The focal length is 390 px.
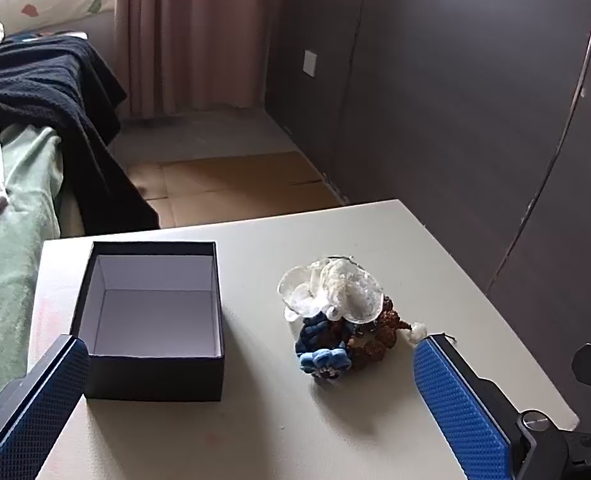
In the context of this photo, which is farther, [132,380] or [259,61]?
[259,61]

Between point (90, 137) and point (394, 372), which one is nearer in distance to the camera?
point (394, 372)

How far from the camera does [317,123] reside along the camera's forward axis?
4.532ft

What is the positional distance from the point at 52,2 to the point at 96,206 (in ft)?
3.67

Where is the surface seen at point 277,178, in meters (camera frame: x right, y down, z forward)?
(-0.062, -0.215, 1.360)

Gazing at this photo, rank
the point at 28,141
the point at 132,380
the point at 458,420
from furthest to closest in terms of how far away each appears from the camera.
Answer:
the point at 28,141 → the point at 132,380 → the point at 458,420

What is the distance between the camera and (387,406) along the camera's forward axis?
27.8 centimetres

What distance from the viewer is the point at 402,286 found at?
385 millimetres

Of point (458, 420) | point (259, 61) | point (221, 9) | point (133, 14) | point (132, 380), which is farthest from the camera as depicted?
point (259, 61)

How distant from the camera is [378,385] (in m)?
0.29

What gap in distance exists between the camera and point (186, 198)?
47.08 inches

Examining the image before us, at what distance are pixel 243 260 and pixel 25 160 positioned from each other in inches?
15.04

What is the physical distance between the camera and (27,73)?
751 millimetres

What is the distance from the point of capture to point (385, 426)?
26.4cm

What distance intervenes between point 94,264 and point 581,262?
72.0 centimetres

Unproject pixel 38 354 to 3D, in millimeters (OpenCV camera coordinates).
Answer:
(-200, 95, 251)

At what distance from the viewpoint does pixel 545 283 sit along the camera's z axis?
24.93 inches

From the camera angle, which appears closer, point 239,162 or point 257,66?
point 239,162

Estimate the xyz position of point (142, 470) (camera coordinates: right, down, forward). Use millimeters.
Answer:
(-94, 152, 208)

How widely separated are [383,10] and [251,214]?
2.353 feet

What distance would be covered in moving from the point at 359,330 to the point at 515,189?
0.56m

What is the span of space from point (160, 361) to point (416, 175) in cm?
86.1

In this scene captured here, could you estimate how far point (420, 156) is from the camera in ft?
3.03
